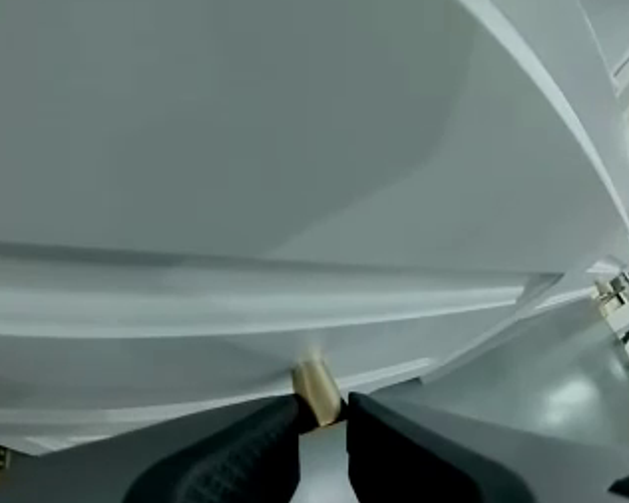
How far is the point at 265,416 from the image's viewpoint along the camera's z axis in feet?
0.254

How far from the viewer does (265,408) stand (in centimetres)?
8.2

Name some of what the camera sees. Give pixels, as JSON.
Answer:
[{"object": "small tan drawer knob", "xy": [317, 390]}]

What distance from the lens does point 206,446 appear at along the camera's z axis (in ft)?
0.196

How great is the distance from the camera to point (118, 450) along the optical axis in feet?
0.176

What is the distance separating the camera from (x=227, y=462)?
6.1 cm
